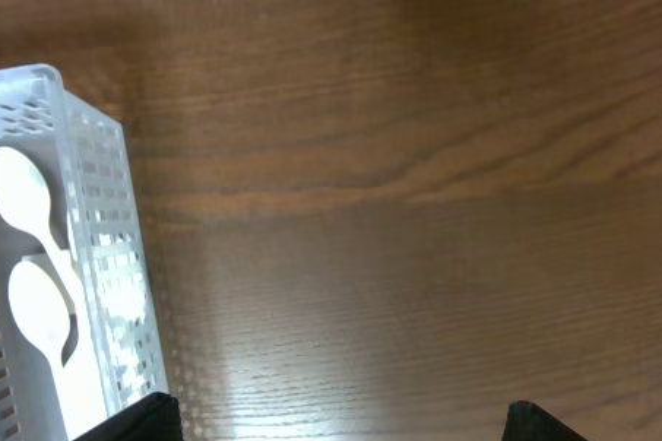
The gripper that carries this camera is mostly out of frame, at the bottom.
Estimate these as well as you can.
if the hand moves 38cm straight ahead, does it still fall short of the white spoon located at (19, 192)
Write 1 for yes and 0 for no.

0

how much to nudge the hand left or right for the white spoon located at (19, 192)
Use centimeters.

Left 21.5cm

